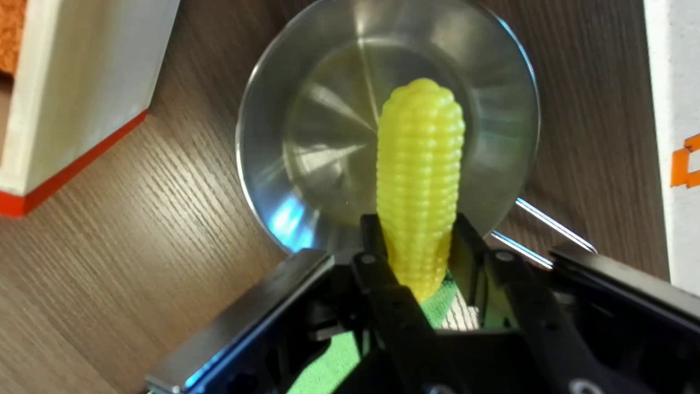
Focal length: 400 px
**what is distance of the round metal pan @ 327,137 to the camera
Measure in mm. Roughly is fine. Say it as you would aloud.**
one hundred ninety-five millimetres

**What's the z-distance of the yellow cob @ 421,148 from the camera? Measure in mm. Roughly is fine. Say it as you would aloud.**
one hundred forty-four millimetres

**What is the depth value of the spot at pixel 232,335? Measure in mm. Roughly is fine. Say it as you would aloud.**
ninety-one millimetres

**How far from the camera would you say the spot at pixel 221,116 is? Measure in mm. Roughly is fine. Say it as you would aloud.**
one hundred eighty-six millimetres

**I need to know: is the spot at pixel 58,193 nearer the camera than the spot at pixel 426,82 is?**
no

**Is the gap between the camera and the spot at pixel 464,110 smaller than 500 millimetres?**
yes

